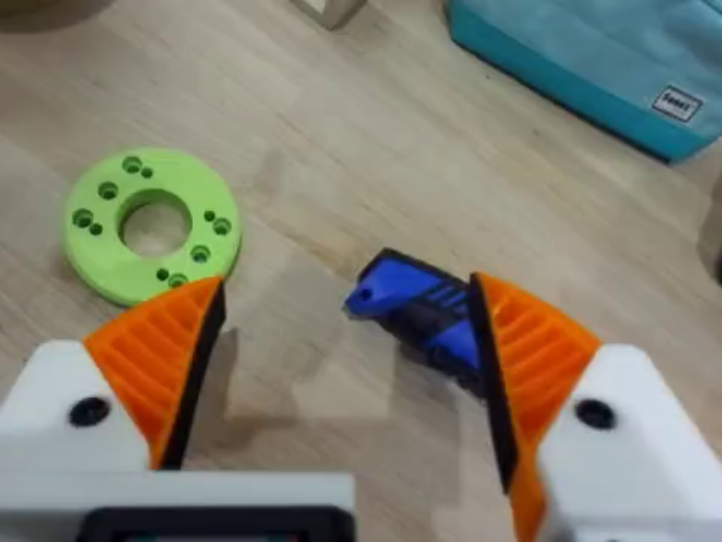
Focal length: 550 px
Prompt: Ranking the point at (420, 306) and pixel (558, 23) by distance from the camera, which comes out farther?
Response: pixel (558, 23)

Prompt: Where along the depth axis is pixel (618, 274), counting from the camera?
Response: approximately 15.5 inches

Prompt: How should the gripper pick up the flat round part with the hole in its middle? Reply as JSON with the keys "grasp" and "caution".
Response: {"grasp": "Close the fingers on opposite outer edges, or grip the rim through the centre hole", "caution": "It lies flat, so come in low without pressing the fingertips hard into the table"}

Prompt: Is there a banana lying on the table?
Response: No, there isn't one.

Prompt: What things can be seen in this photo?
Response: On a wooden surface there are a green ring with small holes, a blue and black object and a teal fabric bag or pouch, with a few other things partly in view at the edges and the gripper's orange fingers in front.

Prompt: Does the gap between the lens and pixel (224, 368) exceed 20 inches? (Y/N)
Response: N

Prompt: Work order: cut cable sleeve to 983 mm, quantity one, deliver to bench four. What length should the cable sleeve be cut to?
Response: The cable sleeve should be cut to 983 mm.

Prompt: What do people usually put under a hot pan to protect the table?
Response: A trivet or heat mat.

